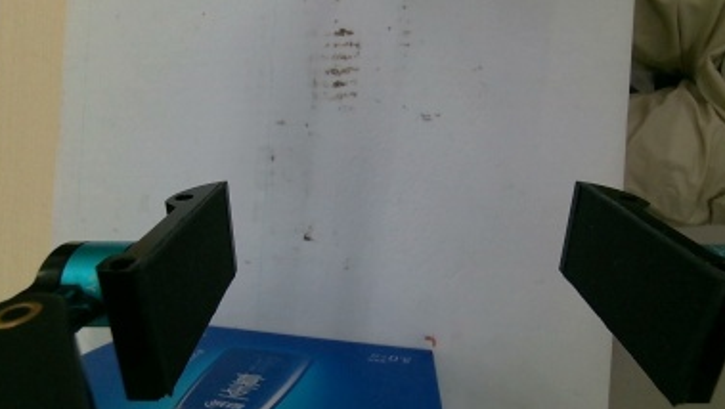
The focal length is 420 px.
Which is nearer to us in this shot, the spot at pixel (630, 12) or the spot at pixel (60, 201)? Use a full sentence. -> Comparing how far the spot at pixel (630, 12) and the spot at pixel (60, 201) are from the camera, the nearer is the spot at pixel (630, 12).
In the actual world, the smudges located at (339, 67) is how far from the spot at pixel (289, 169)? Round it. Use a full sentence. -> The segment joining the smudges located at (339, 67) and the spot at pixel (289, 169) has a length of 10 centimetres.
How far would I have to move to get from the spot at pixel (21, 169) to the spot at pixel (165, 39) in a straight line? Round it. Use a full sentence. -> The spot at pixel (21, 169) and the spot at pixel (165, 39) sit about 20 centimetres from each other.
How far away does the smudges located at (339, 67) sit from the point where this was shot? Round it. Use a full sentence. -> In this image, the depth of the smudges located at (339, 67) is roughly 36 centimetres.
